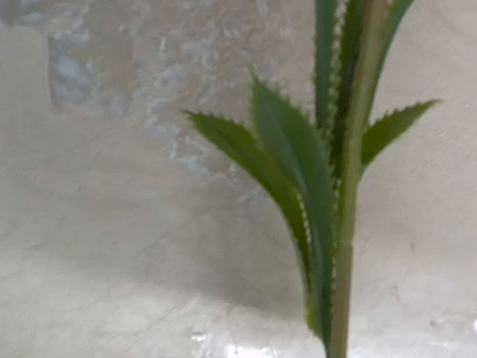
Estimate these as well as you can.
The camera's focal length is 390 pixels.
Prompt: Depth reading at point (307,77)?
Response: Approximately 4.2 inches.

Prompt: Please estimate how far point (423,39) lies from point (368,346).
Response: Approximately 3.4 inches.

Prompt: Please tell me the depth of point (418,230) as seen from the camera.
Response: Approximately 4.1 inches.

Prompt: How far away does point (228,168) sit from the point where this was shot?
Response: Approximately 4.5 inches.

Prompt: So how far away from us is point (368,346) in this picture?
Response: Approximately 4.4 inches.

